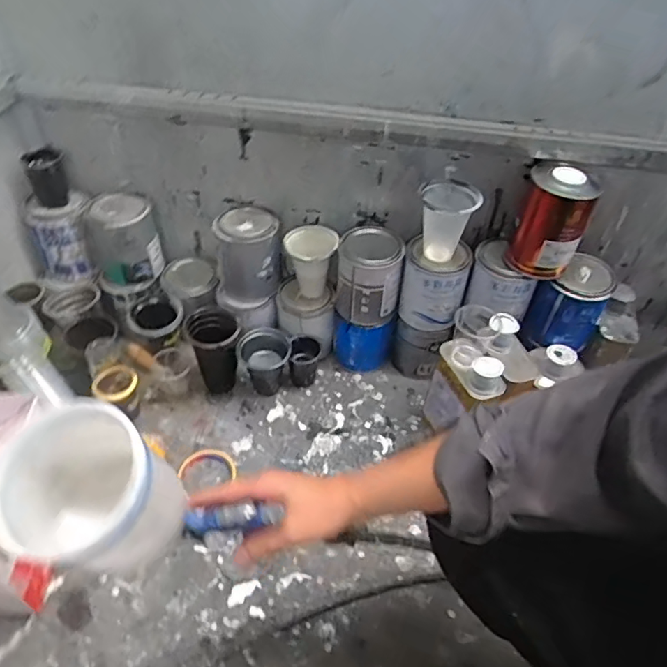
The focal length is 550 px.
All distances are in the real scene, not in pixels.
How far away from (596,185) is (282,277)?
0.520 m

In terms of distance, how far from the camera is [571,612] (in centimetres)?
47.9

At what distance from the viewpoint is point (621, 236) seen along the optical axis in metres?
0.877

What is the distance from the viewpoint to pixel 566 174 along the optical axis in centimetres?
77.9

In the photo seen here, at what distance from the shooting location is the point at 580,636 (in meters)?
0.473

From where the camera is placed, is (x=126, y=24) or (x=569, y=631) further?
(x=126, y=24)

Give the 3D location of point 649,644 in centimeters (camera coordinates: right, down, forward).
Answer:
(26.7, 26.2, 46.0)

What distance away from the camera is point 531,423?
451mm

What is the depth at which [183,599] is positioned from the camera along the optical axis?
2.504 ft

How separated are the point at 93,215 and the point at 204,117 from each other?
254mm

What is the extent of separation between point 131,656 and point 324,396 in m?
0.498

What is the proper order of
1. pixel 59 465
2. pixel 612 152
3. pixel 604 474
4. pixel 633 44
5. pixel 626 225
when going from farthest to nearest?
pixel 626 225 > pixel 612 152 > pixel 633 44 > pixel 604 474 > pixel 59 465

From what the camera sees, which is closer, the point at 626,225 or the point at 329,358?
the point at 626,225

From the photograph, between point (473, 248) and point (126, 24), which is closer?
point (126, 24)

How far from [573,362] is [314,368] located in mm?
458

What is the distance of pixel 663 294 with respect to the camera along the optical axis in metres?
0.963

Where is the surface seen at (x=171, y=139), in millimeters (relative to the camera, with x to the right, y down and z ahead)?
(-264, -317, 894)

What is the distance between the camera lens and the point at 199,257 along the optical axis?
3.539 ft

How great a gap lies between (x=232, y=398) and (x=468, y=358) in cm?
43.0

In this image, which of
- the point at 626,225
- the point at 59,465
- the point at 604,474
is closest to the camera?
the point at 59,465

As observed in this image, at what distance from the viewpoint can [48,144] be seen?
0.930m

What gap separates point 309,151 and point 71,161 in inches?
16.79

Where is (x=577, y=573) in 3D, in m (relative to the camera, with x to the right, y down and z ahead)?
(0.221, 0.217, 0.495)
